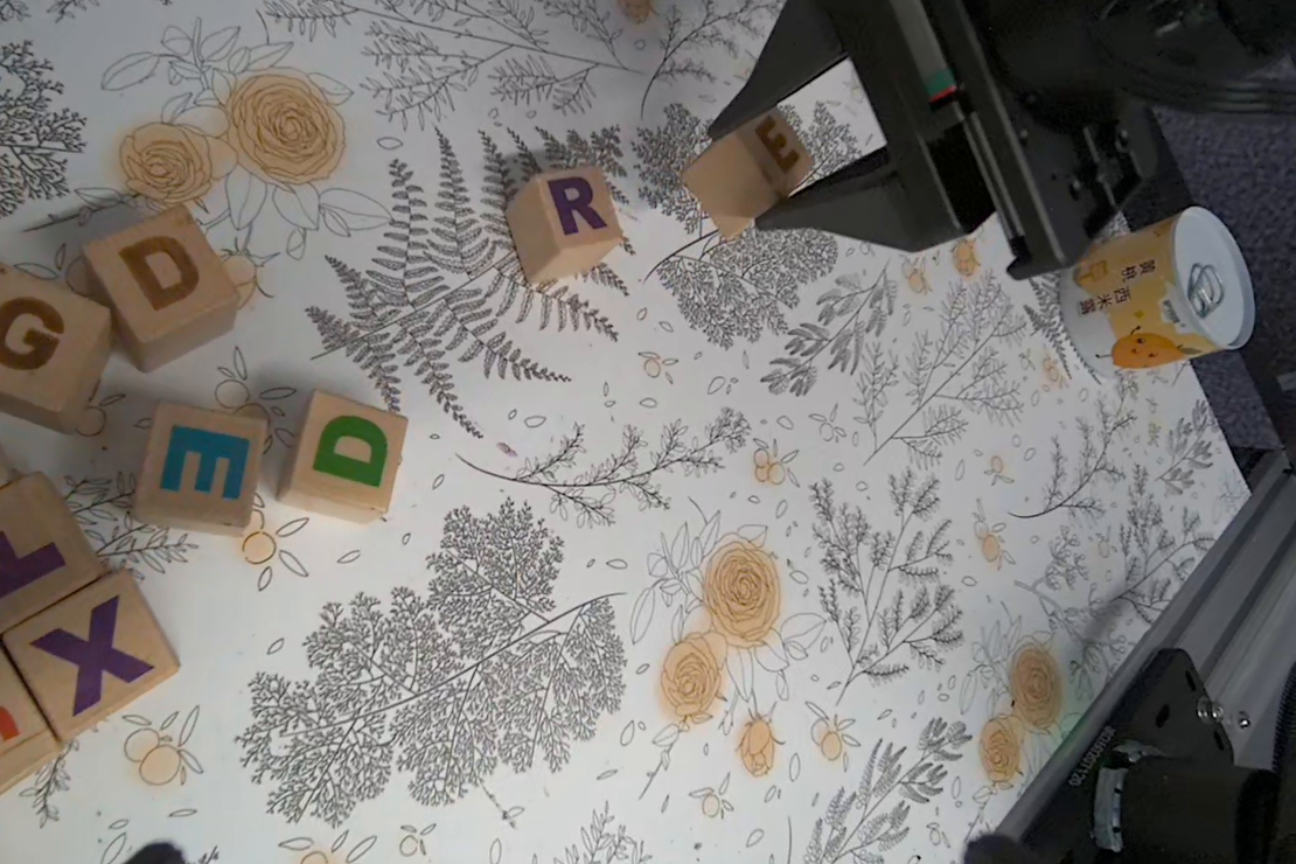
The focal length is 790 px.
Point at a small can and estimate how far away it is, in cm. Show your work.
Location: (1156, 298)
Endpoints: (1140, 230), (1172, 363)
Apparent size = sqrt((1172 - 1140)^2 + (363 - 230)^2) = 137 px
Real size ≈ 7.0 cm
Distance from the camera = focal length * real size / apparent size = 790 * 7.0 / 137 = 40.4 cm
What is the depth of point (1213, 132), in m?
0.508
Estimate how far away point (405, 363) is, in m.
0.278
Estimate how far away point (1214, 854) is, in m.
0.337
